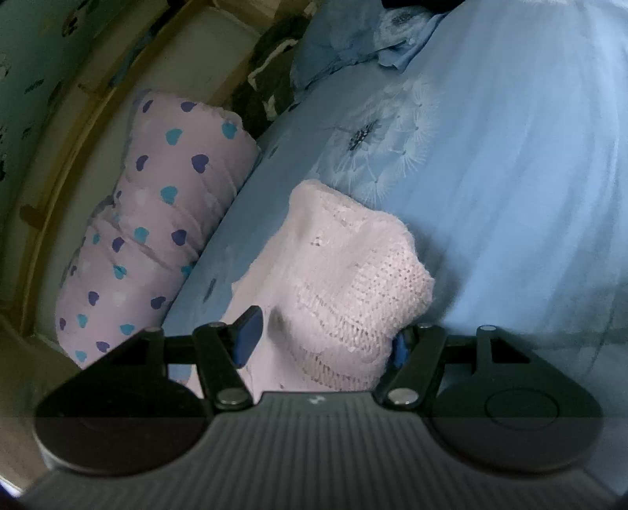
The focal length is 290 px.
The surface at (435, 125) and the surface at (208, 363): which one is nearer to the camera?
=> Pretty sure it's the surface at (208, 363).
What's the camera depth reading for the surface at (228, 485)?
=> 32 millimetres from the camera.
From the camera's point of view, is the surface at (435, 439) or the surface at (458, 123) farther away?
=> The surface at (458, 123) is deeper.
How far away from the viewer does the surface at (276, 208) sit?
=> 422 millimetres from the camera.
